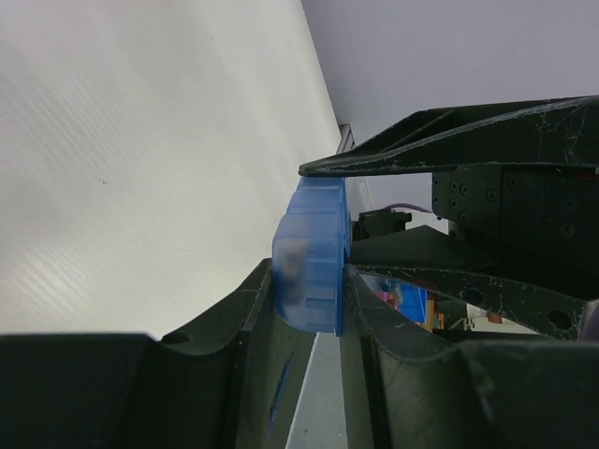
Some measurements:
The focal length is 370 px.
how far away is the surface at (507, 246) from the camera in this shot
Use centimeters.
About 16.8 cm.
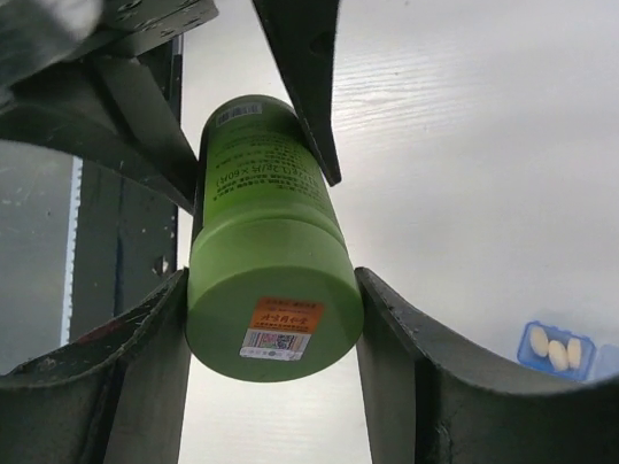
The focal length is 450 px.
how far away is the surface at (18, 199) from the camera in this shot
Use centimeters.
About 47.5 cm.
